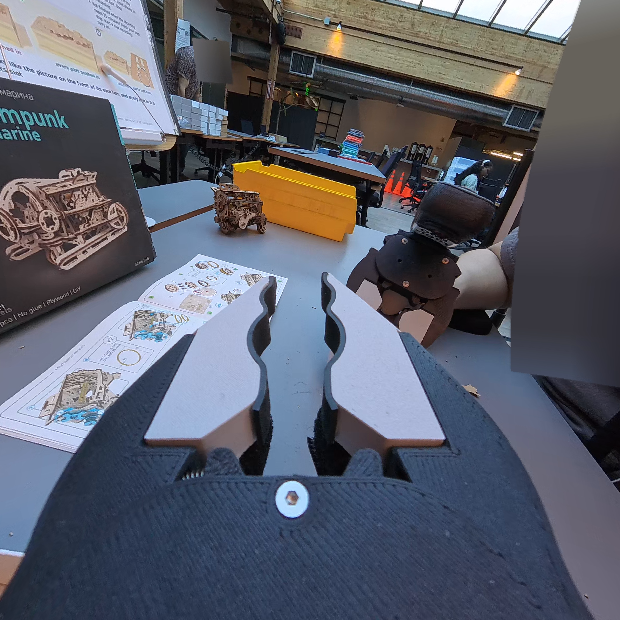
[request] Depth of the surface at (376, 226) from the viewer (mm)? Digits only.
[reply] 4255
[request] The surface at (12, 494) farther than the surface at (364, 408) by (mm)? Digits only.
[reply] 72
[request] please estimate depth for the surface at (591, 424)
(Unit: mm) Digits only.
[reply] 301
[request] What distance is the surface at (131, 486) from the camera at (mm)? Digits only.
[reply] 56
